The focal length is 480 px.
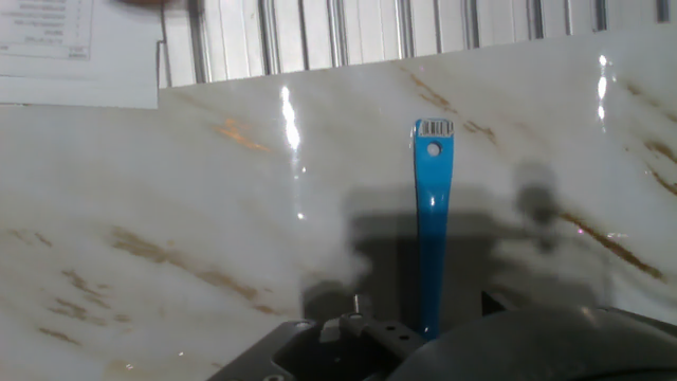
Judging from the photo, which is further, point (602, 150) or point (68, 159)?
point (602, 150)

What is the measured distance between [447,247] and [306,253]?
0.316 ft

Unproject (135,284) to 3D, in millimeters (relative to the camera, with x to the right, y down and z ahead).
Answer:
(-137, 60, 314)

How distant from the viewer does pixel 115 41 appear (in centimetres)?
30.6

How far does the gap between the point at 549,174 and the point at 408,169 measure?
0.318 ft

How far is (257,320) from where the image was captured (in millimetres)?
320

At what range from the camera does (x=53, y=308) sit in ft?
1.022

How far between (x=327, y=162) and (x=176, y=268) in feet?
0.399

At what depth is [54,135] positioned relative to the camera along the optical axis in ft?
1.010

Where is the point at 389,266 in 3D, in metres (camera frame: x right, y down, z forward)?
(0.030, 0.050, 0.323)

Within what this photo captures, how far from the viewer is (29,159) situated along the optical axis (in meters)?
0.307

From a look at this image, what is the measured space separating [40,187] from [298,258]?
0.172m

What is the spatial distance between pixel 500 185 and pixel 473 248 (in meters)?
0.046

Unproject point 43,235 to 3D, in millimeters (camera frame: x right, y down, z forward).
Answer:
(-194, 28, 310)

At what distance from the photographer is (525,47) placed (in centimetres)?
32.4

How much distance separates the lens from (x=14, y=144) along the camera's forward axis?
0.307 metres

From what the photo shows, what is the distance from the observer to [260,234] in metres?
0.318

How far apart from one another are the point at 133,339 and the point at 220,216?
9.8 cm

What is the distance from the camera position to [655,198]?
333 mm
